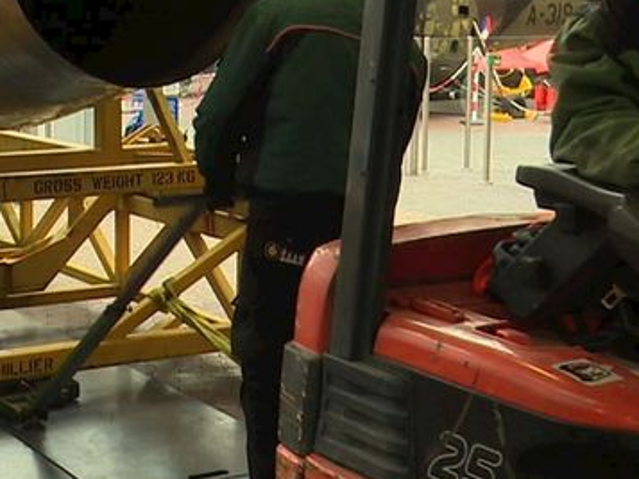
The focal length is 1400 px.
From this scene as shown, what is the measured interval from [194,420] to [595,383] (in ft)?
9.78

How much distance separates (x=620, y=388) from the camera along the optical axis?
213 centimetres

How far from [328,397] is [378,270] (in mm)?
273

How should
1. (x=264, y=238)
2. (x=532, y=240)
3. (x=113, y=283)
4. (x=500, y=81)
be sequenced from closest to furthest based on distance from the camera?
1. (x=532, y=240)
2. (x=264, y=238)
3. (x=113, y=283)
4. (x=500, y=81)

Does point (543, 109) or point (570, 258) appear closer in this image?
point (570, 258)

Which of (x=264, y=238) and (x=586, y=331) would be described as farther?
(x=264, y=238)

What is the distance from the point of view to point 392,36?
7.47ft

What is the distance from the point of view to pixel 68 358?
15.6 feet

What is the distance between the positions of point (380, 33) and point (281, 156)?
1.33m

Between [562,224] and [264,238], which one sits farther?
[264,238]

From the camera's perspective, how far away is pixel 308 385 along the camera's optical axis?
256 centimetres

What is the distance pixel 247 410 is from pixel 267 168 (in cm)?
68

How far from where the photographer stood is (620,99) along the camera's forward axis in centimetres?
227

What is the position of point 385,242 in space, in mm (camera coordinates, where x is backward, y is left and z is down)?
(-2413, -111, 4)

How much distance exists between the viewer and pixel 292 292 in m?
3.77

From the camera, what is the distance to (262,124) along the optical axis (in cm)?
367

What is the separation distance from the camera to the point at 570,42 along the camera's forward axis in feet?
7.68

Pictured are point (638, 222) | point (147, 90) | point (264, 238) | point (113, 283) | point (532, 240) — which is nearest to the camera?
point (638, 222)

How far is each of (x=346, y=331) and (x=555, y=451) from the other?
0.49m

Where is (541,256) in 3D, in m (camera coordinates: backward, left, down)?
(-2.39, -0.37, 0.03)

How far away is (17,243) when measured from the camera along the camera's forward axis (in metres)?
6.89

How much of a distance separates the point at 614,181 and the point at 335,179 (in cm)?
152

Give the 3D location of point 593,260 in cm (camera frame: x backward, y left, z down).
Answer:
(-227, -43, 3)
